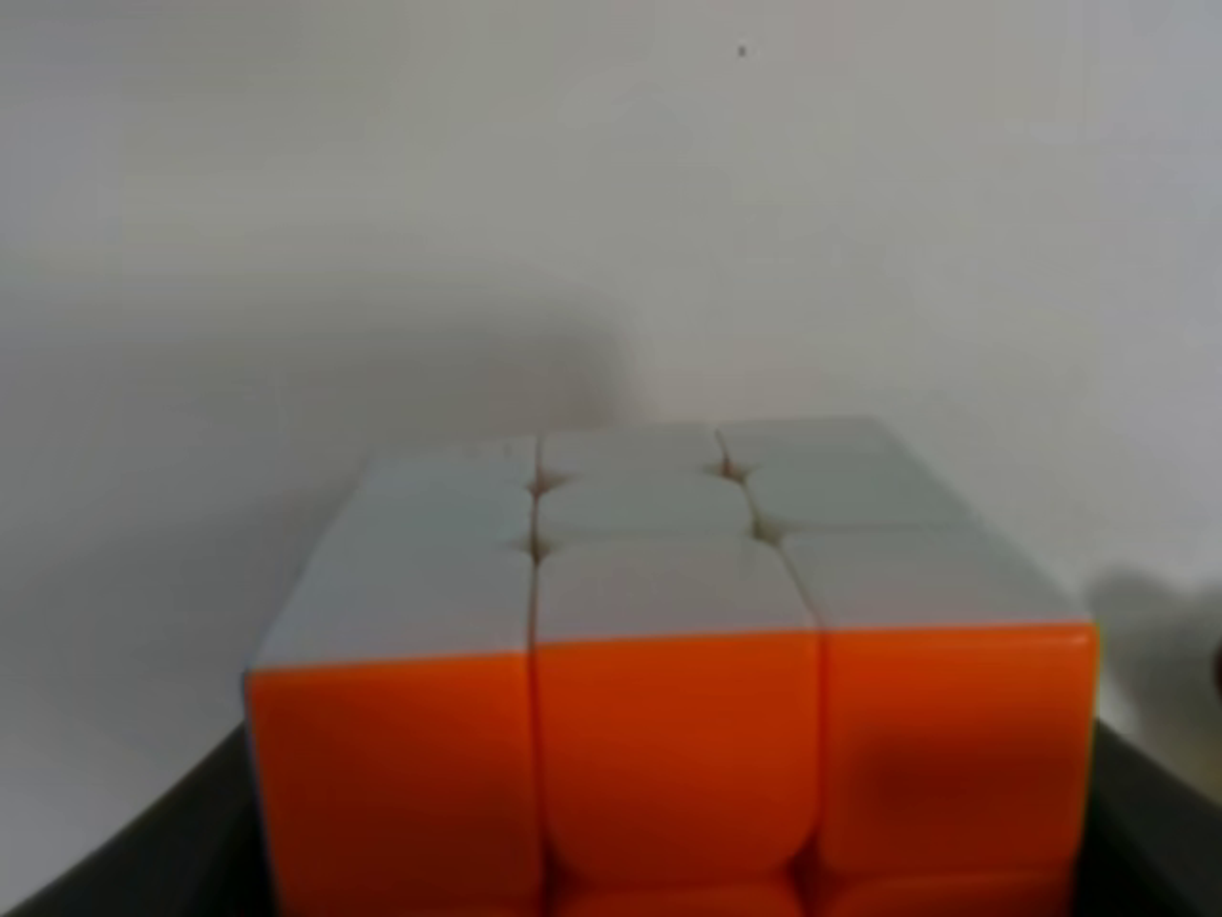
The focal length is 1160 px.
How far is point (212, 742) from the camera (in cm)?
17.4
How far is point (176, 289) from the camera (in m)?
0.17
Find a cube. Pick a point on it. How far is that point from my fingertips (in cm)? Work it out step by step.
Where the fingertips would meet: pixel (652, 731), depth ≈ 12.0 cm
Cube: pixel (676, 648), depth ≈ 7.3 cm
Ahead = object depth - fingertip depth = 7.3 - 12.0 = -4.7 cm
Right of the fingertips ≈ 0.0 cm
Down from the fingertips ≈ -1.6 cm
Distance = √(ahead² + right² + down²) = √((-4.7)² + 0.0² + (-1.6)²) = 5.0 cm
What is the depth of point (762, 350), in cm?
16.5
